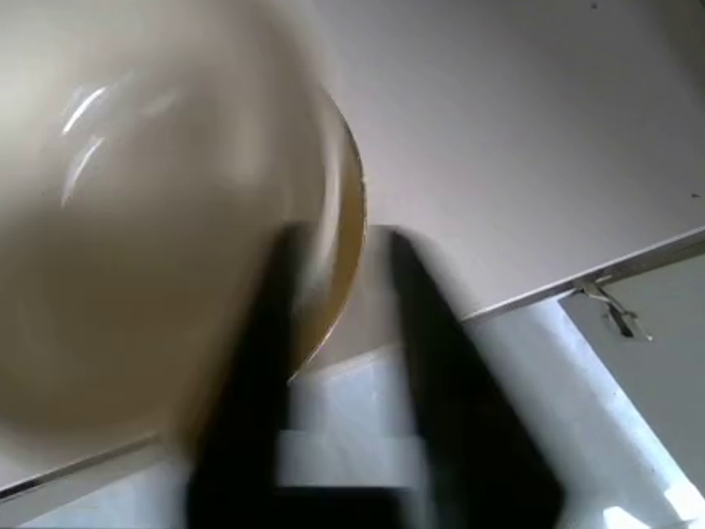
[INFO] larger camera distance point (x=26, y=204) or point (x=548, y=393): point (x=548, y=393)
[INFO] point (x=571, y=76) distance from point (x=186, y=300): 15.7 centimeters
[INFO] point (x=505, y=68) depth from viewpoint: 20.3 centimeters
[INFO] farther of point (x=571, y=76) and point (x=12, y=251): point (x=571, y=76)
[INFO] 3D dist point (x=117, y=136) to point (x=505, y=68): 14.3 centimeters
